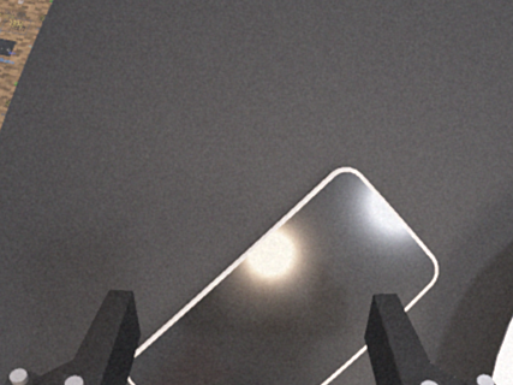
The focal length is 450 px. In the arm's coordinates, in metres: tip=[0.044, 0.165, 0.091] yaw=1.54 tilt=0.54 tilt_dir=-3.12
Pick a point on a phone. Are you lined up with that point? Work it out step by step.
Phone: at (281, 318)
Spot straight below the gripper: (258, 288)
Error right in the image ≈ 0.011 m
Error up in the image ≈ -0.015 m
Image right, in the arm's axes = (cos(yaw), sin(yaw)) = (cos(1.54), sin(1.54)) = (0.031, 1.000)
Image up, in the arm's axes = (-sin(yaw), cos(yaw)) = (-1.000, 0.031)
Move = error right × image right + error up × image up = 0.011 × (0.031, 1.000) + (-0.015) × (-1.000, 0.031) = (0.015, 0.011) m
Goal = tip + move = (0.044, 0.165) + (0.015, 0.011) = (0.059, 0.176) m
Length of the move = √(0.015² + 0.011²) = 0.019 m
Lined up (within 0.02 m)? 0.019 < 0.02, so yes
